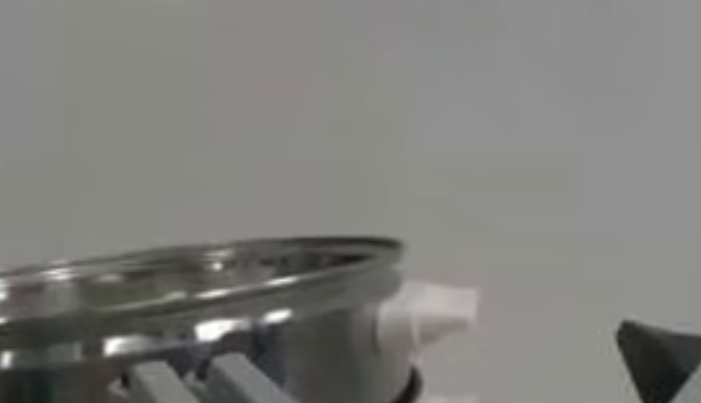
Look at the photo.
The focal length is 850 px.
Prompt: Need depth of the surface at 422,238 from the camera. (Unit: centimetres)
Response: Looks like 69.6 cm.

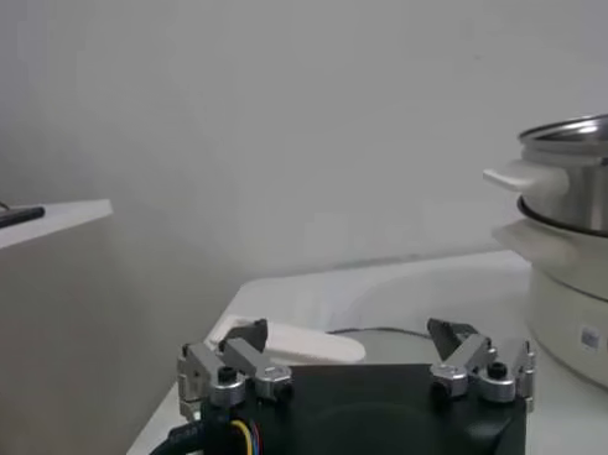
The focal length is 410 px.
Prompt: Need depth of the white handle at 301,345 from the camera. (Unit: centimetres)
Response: Looks like 36.1 cm.

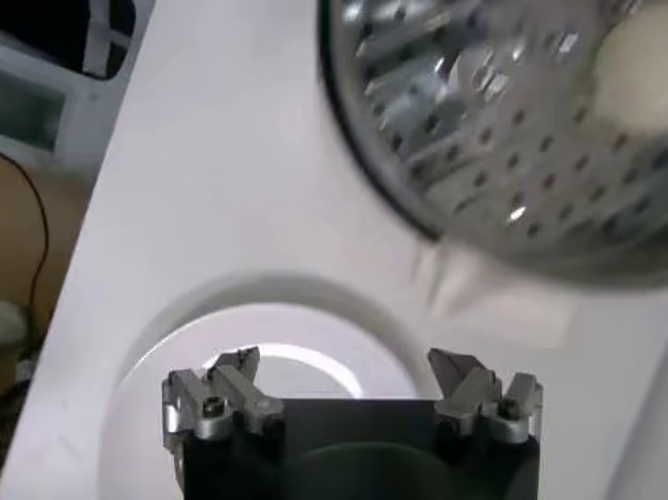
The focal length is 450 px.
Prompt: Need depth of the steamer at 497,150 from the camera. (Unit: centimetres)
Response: Looks like 28.6 cm.

